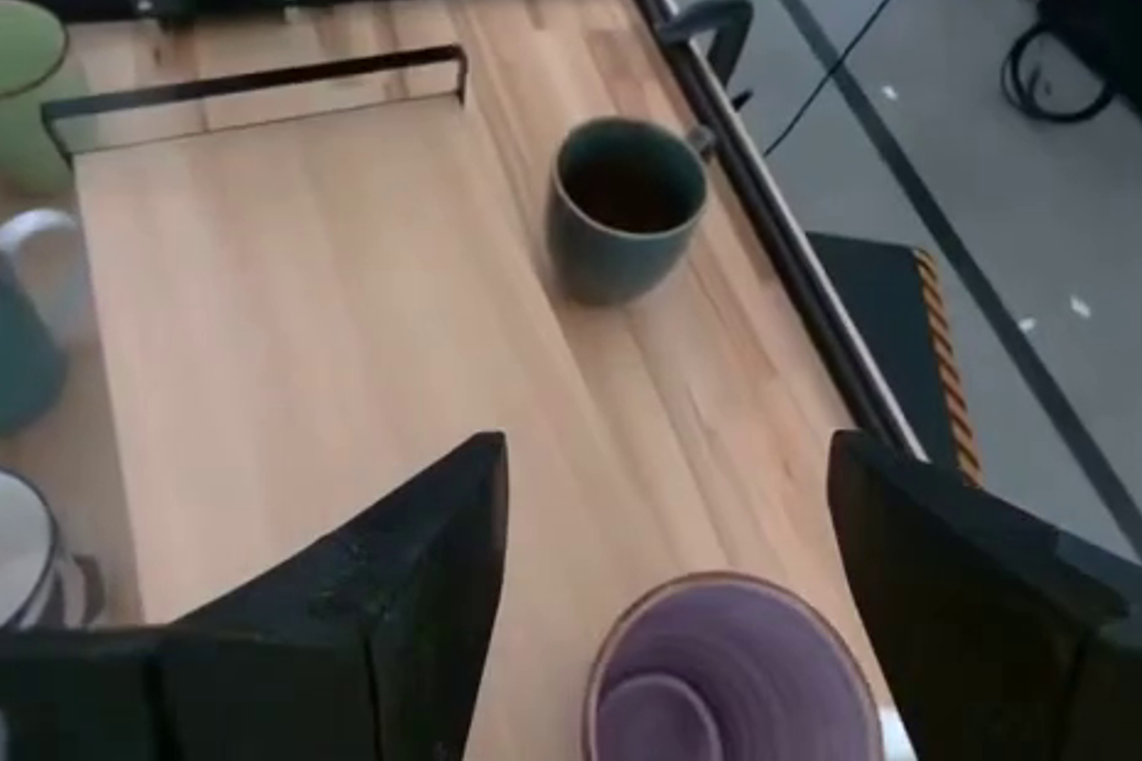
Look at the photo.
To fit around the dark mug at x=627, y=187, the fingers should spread 9.6 centimeters.
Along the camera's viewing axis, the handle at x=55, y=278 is 49.0 centimeters out.
